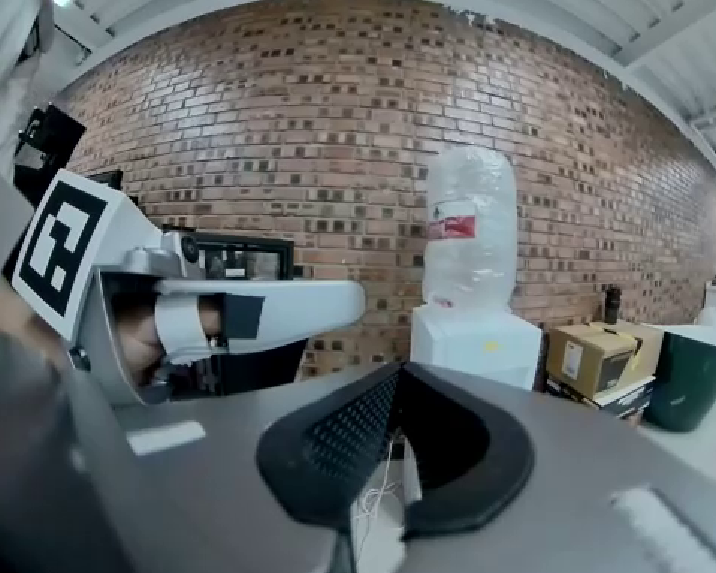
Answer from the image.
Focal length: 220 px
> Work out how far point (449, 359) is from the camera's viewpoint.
About 0.473 metres
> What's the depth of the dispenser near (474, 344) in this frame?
About 0.464 metres
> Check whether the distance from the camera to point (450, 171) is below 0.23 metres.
No
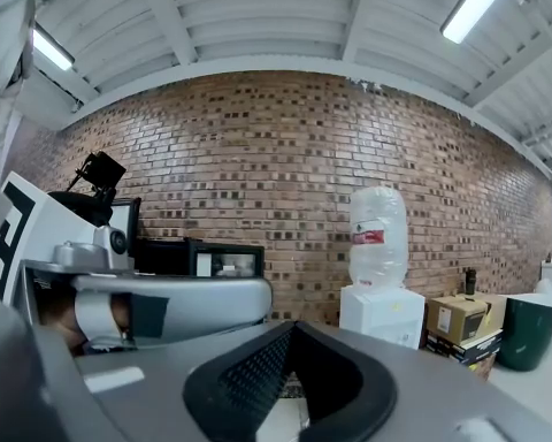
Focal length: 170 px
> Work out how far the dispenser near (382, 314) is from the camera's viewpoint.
About 0.517 metres
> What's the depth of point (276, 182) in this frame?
About 1.060 metres
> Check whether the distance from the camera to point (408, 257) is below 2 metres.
Yes
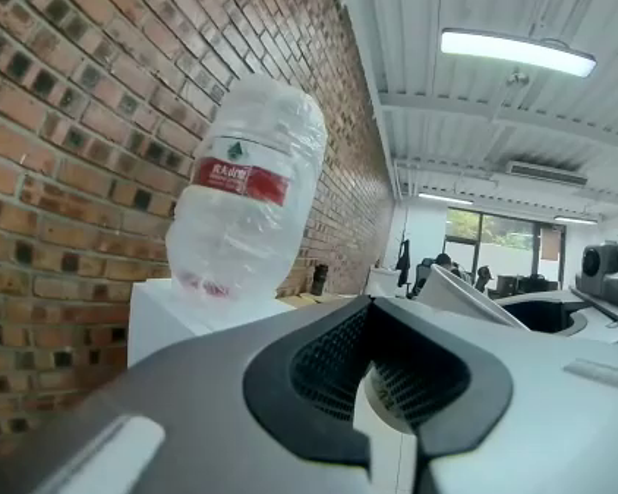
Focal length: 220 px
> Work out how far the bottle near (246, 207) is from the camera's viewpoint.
About 0.367 metres
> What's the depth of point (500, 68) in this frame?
About 1.092 metres
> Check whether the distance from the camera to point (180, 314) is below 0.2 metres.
No
